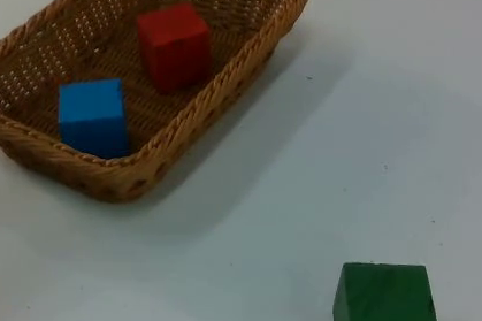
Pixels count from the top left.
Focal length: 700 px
1. If the red cube located at <174, 32> had been mistakenly moved to exactly where the blue cube located at <92, 117> is, which way would it need to go back in the image, right or left?
right
2. If this image were shown on a transparent display and viewed from its back, is the blue cube located at <92, 117> to the left or right of the red cube located at <174, 32>?
right
3. Using top-left origin pixel coordinates, which of the blue cube located at <92, 117> or the red cube located at <174, 32> has the minimum vertical coordinate?
the red cube
